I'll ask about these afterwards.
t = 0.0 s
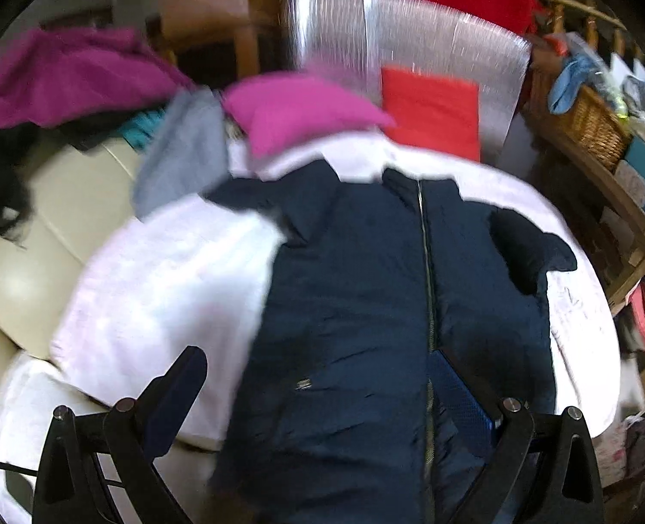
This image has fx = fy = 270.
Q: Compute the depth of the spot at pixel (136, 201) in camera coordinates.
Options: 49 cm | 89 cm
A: 49 cm
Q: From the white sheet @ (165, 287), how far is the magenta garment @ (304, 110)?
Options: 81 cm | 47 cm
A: 47 cm
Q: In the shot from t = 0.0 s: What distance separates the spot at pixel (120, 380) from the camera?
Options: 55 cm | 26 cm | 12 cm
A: 26 cm
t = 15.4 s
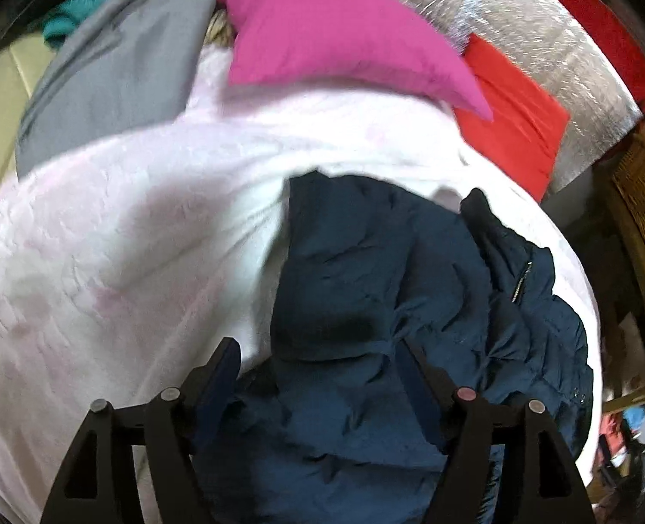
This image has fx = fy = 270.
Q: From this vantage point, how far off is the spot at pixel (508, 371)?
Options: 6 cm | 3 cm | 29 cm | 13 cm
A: 13 cm
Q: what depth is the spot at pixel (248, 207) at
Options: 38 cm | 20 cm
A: 20 cm
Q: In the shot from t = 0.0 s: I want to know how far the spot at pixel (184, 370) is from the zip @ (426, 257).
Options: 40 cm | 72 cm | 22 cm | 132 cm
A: 40 cm
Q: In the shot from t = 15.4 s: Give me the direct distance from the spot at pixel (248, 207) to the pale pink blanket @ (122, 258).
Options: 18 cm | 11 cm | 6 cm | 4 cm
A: 11 cm
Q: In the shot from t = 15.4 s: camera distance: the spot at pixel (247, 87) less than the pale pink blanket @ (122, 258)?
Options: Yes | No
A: No
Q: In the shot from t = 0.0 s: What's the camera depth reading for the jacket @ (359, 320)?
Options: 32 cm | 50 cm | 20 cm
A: 32 cm
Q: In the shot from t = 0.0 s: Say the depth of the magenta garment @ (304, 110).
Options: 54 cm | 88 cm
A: 54 cm
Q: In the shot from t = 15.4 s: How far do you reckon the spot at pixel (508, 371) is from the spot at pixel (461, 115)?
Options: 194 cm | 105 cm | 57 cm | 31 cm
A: 57 cm
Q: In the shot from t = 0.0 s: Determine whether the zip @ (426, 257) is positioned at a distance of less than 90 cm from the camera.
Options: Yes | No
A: Yes
